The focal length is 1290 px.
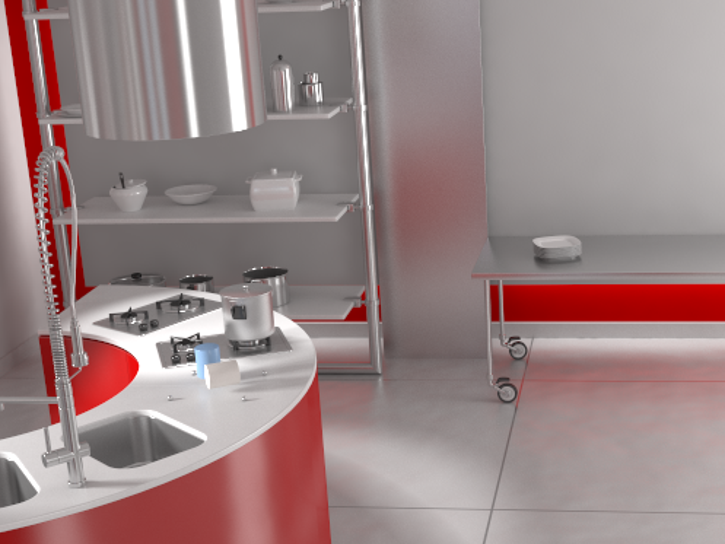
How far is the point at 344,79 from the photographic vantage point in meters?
6.83

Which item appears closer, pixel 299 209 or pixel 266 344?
pixel 266 344

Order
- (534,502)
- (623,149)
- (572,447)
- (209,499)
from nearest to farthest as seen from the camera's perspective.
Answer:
(209,499) < (534,502) < (572,447) < (623,149)

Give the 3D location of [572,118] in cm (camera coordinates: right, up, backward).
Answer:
(109, 79, -664)

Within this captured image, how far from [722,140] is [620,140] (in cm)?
52

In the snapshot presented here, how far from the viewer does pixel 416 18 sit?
260 inches

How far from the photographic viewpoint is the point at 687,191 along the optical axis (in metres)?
6.62

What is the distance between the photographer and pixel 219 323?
5.00 meters

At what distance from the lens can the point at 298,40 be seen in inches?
269

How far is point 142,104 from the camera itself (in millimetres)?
4414

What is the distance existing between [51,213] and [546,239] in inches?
103

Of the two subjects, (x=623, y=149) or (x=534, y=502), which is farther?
(x=623, y=149)

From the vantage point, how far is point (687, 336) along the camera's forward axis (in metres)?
7.11

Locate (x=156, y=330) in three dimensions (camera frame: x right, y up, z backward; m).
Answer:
(-0.77, -0.22, -4.95)

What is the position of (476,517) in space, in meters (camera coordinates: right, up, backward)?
(0.46, -0.99, -5.19)

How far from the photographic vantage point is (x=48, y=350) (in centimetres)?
508

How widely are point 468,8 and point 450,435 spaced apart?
2.15m

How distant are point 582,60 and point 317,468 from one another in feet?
9.99

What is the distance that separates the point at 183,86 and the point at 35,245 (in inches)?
142

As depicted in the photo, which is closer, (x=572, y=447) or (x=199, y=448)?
(x=199, y=448)

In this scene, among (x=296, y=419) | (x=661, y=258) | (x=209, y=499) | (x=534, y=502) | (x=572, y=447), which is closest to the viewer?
(x=209, y=499)

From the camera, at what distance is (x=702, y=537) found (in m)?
4.87

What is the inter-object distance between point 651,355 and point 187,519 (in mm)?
3781
